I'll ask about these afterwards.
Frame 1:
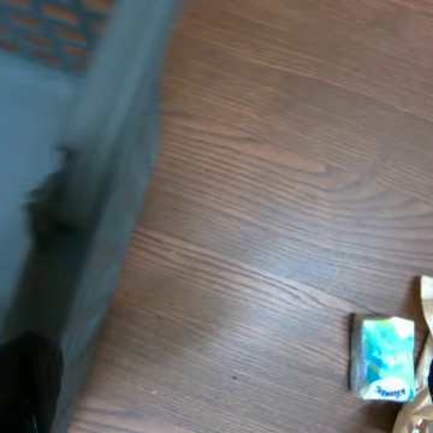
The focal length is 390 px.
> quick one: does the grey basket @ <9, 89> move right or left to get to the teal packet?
right
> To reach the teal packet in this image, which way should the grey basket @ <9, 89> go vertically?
down
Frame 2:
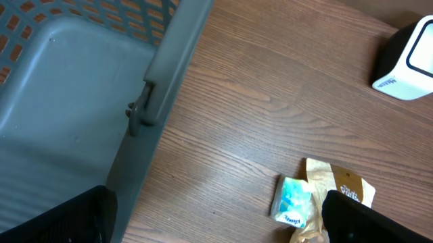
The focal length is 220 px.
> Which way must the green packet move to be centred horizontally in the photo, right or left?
left
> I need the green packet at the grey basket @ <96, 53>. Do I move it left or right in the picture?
left
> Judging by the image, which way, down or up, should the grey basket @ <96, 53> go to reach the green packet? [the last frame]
down
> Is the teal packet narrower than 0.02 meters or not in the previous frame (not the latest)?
No.
